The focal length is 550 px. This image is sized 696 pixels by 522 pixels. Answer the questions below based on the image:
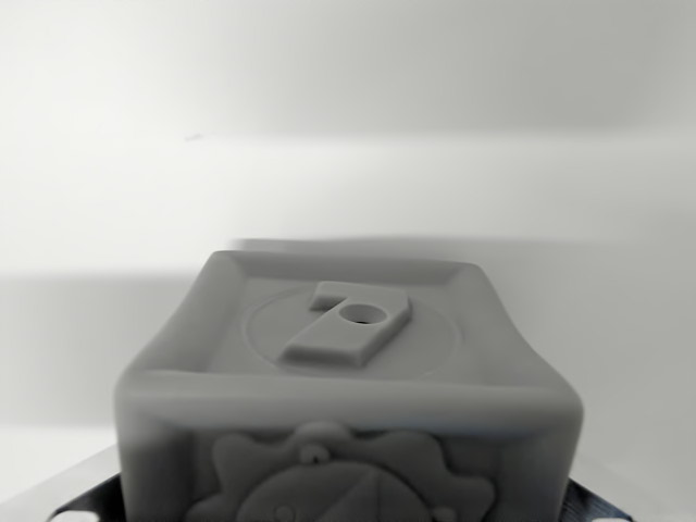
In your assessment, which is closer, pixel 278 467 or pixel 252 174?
pixel 278 467

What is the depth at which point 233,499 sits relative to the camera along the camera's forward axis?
0.073m

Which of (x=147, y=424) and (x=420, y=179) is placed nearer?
(x=147, y=424)

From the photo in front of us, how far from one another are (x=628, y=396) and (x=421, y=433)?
79 millimetres

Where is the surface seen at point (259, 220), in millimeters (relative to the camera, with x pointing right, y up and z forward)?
(-20, 9, 115)

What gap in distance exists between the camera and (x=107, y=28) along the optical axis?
104mm

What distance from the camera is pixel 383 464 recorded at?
70 millimetres

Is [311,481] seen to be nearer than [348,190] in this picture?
Yes

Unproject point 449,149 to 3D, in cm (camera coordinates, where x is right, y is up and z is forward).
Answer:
(1.9, 2.3, 11.0)

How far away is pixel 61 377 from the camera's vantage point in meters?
0.126

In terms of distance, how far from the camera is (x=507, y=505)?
7.6 cm

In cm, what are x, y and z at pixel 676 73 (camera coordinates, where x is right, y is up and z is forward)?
(6.1, 3.6, 10.6)

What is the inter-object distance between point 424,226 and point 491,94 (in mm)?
29

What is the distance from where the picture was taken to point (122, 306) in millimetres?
121

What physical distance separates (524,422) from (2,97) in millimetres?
112

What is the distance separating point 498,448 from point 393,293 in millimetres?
34

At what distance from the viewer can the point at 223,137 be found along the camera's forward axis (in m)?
0.110

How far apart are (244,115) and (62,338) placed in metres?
0.065

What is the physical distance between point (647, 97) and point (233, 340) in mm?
90

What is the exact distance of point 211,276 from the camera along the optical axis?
0.098 metres

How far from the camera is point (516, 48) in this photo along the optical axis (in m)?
0.105
